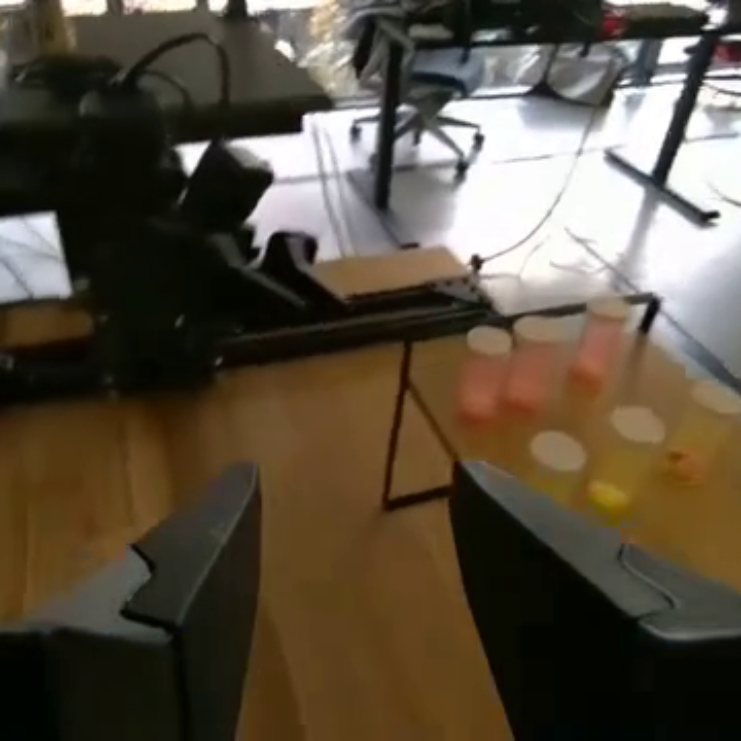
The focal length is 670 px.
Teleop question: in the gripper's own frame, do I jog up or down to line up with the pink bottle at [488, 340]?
It's down in the gripper's frame.
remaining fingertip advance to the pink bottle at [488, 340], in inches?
11 in or so.
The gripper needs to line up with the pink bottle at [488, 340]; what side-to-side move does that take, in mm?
It's 99 mm to the right.
